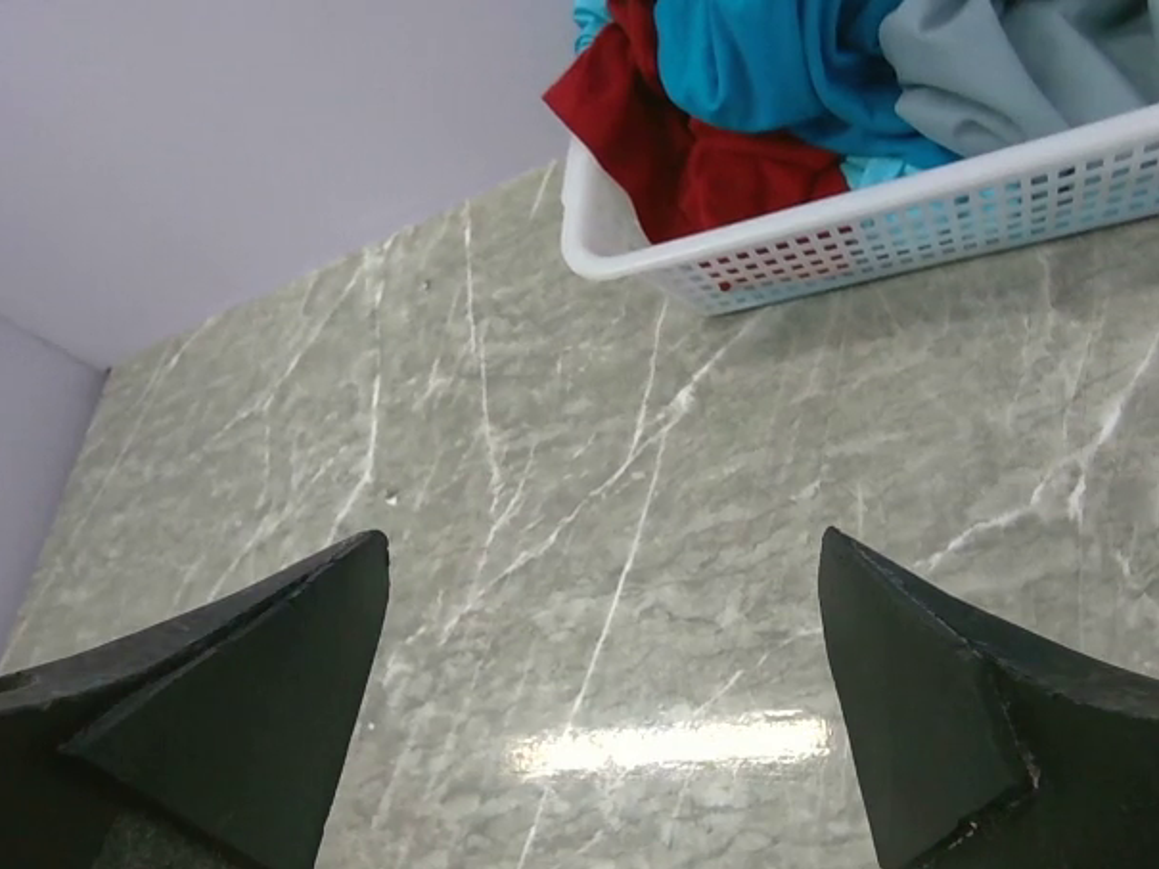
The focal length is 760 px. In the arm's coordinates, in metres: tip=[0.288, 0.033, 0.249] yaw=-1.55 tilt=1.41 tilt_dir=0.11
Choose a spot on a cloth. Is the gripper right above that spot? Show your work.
Cloth: at (694, 177)
Where the gripper would land: (880, 729)
Gap right in the picture ~ -0.043 m
Gap up in the picture ~ 0.301 m
Picture right, in the arm's axes = (cos(yaw), sin(yaw)) = (cos(-1.55), sin(-1.55)) = (0.021, -1.000)
Picture up, in the arm's axes = (-sin(yaw), cos(yaw)) = (1.000, 0.021)
Move = gap right * picture right + gap up * picture up = -0.043 * (0.021, -1.000) + 0.301 * (1.000, 0.021) = (0.300, 0.049) m
Target = tip + move = (0.288, 0.033) + (0.300, 0.049) = (0.588, 0.082) m
Distance to move = sqrt(0.300**2 + 0.049**2) = 0.304 m
Lined up (within 0.02 m)? 0.304 >= 0.02, so no
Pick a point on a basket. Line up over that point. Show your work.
Basket: at (1150, 161)
Where the gripper would land: (880, 729)
Gap right in the picture ~ 0.159 m
Gap up in the picture ~ 0.203 m
Picture right, in the arm's axes = (cos(yaw), sin(yaw)) = (cos(-1.55), sin(-1.55)) = (0.021, -1.000)
Picture up, in the arm's axes = (-sin(yaw), cos(yaw)) = (1.000, 0.021)
Move = gap right * picture right + gap up * picture up = 0.159 * (0.021, -1.000) + 0.203 * (1.000, 0.021) = (0.206, -0.155) m
Target = tip + move = (0.288, 0.033) + (0.206, -0.155) = (0.494, -0.122) m
Distance to move = sqrt(0.206**2 + (-0.155)**2) = 0.258 m
Lined up before the move (within 0.02 m)? 0.258 >= 0.02, so no
